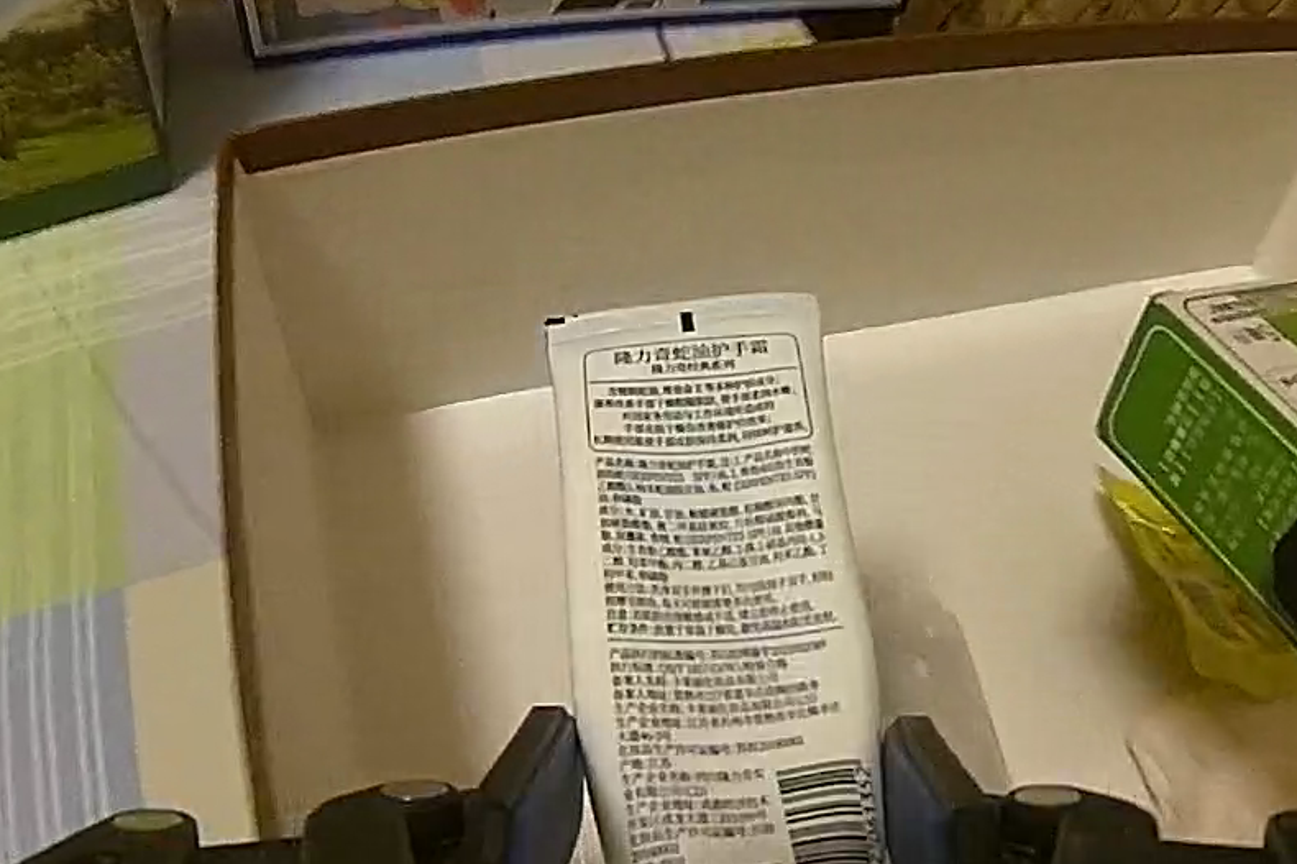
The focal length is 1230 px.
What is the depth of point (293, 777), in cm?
20.1
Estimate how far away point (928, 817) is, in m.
0.12
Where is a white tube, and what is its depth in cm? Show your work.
Pixel: (718, 629)
Edges: (573, 703), (874, 675)
Apparent size = √((874 - 573)² + (703 - 675)²) = 302 px
Actual size ≈ 4.1 cm
Distance from the camera = focal length × actual size / apparent size = 1230 × 4.1 / 302 = 16.7 cm
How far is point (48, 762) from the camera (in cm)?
28.8
